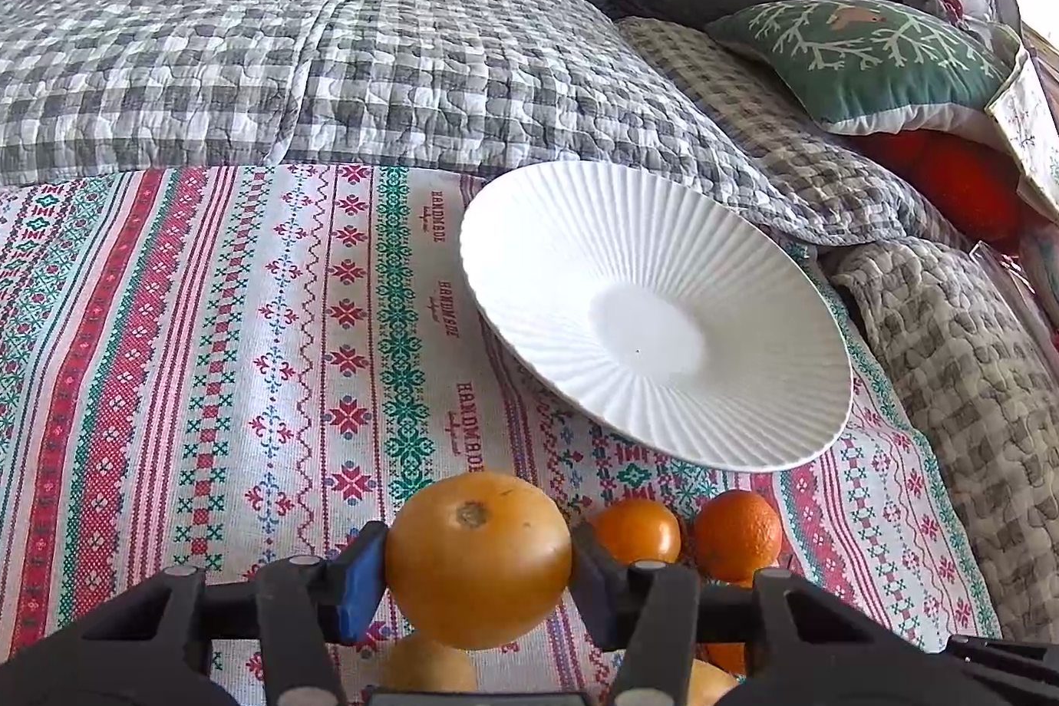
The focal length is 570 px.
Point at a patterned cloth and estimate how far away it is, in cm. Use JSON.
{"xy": [219, 370], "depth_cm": 22.0}
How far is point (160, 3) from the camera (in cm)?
32.8
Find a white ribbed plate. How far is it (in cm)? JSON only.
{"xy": [637, 294], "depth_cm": 30.5}
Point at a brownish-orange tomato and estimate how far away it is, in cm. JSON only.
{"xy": [479, 546], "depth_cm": 12.4}
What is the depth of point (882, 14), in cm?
38.4
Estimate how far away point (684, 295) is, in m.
0.31
